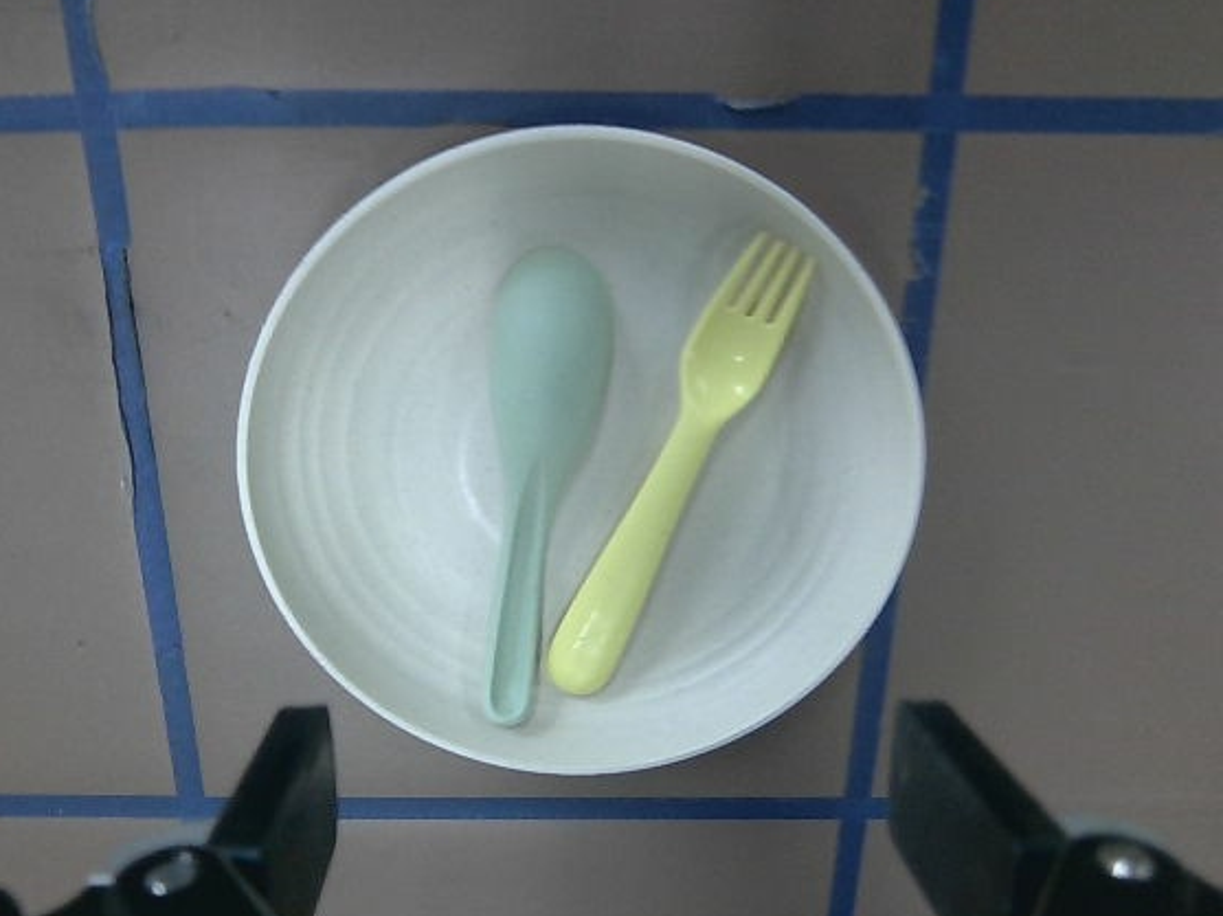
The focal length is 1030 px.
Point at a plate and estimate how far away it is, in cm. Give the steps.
Pixel: (367, 442)
Edges: (238, 450), (923, 450)
Span in pixels = 923 − 238 = 685 px
Actual span ≈ 19.7 cm
Depth = focal length × actual span / span in pixels = 1030 × 19.7 / 685 = 29.6 cm
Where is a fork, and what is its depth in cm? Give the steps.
Pixel: (736, 339)
Edges: (562, 689), (785, 243)
Span in pixels = √((785 − 562)² + (689 − 243)²) = 499 px
Actual span ≈ 15.5 cm
Depth = focal length × actual span / span in pixels = 1030 × 15.5 / 499 = 32.0 cm
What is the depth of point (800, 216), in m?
0.277
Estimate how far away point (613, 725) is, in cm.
34.5
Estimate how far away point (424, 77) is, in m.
0.285
